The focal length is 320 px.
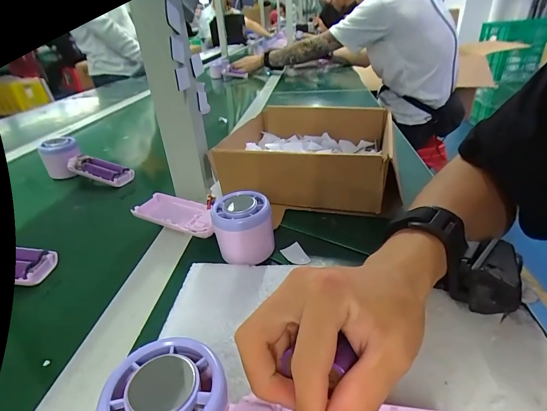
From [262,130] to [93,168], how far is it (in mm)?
271

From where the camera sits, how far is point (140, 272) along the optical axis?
30.7 centimetres

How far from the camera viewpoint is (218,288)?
0.272m

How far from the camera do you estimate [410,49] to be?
113.4 cm

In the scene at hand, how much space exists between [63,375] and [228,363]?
11.7 cm

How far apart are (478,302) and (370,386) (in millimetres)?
123

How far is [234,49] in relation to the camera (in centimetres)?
218.8

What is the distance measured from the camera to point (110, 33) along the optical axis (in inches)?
53.45

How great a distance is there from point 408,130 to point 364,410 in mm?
1189

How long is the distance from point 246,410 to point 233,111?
1477mm

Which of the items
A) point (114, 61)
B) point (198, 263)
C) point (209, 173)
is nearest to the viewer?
point (198, 263)

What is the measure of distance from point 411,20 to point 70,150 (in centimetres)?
112.5

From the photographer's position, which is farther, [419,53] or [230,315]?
[419,53]

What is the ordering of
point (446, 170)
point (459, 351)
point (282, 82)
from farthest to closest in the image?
point (282, 82) → point (446, 170) → point (459, 351)

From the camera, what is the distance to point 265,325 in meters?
0.165

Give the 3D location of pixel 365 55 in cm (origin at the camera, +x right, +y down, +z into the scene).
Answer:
(36.9, -60.6, 130.8)

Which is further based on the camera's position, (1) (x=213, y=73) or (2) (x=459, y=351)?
(1) (x=213, y=73)

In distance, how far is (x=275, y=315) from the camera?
16.7cm

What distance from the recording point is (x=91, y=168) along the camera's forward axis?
0.498m

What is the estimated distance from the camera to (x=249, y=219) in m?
0.285

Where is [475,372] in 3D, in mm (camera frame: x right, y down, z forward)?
(125, 104, 201)

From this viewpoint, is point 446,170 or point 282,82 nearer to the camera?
point 446,170

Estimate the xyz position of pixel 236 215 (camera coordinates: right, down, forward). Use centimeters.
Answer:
(-3.3, 0.9, 28.8)
